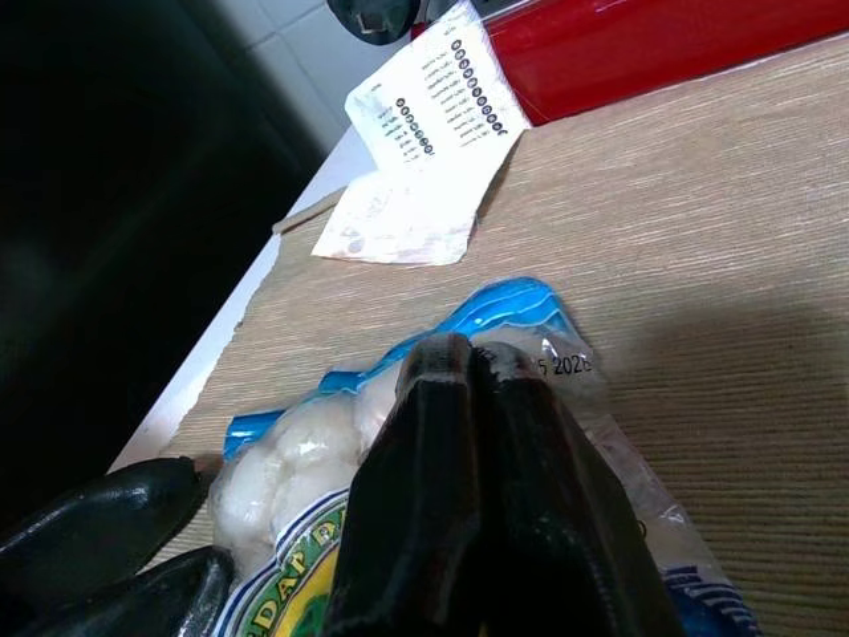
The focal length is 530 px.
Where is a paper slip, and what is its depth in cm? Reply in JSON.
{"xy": [438, 118], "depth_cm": 21.3}
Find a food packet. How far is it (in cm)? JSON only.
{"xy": [279, 496], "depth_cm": 11.7}
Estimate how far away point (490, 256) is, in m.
0.17
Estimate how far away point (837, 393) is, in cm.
9.2
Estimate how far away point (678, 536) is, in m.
0.08
